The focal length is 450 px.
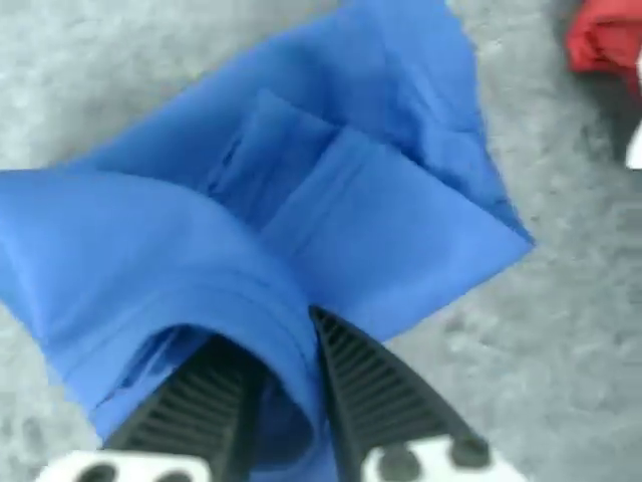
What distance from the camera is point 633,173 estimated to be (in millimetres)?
198

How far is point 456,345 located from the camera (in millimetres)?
199

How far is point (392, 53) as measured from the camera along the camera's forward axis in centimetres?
16.8

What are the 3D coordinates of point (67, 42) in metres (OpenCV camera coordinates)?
(-0.102, -0.081, 0.184)

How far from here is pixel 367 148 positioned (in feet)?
0.55

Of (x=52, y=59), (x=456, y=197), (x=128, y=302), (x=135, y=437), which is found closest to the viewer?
(x=135, y=437)

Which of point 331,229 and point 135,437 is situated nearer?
point 135,437

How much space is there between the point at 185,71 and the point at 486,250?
0.14 m

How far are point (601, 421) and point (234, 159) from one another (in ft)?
0.65

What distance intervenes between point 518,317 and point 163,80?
0.18m

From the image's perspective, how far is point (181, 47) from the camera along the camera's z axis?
18.6cm

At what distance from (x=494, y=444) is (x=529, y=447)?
0.02 meters

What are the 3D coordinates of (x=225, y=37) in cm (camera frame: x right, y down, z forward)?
(-3.9, -8.4, 18.7)

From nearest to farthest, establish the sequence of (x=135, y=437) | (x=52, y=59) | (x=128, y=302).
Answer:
(x=135, y=437) → (x=128, y=302) → (x=52, y=59)

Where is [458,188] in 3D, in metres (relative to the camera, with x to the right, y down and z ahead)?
(0.052, -0.020, 0.169)

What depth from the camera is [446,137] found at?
0.554ft

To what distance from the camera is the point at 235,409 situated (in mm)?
91

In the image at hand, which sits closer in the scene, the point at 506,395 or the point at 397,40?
the point at 397,40

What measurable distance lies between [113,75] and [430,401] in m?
0.17

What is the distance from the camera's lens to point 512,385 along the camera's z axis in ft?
0.66

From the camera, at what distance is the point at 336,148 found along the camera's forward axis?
16.8cm

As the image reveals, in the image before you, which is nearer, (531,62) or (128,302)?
(128,302)

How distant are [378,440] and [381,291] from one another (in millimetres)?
85
